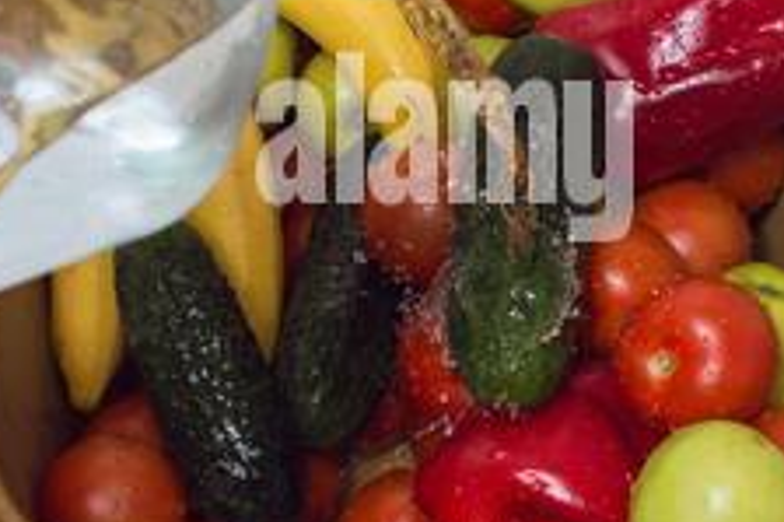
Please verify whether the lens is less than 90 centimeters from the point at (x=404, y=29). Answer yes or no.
No.

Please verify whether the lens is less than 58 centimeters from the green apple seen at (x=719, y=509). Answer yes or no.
No.

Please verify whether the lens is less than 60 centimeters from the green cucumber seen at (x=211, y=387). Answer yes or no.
No.

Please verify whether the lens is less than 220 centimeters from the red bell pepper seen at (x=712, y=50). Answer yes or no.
Yes.

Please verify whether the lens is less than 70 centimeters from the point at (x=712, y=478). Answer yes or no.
No.

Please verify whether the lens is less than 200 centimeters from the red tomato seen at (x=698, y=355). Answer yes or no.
Yes.

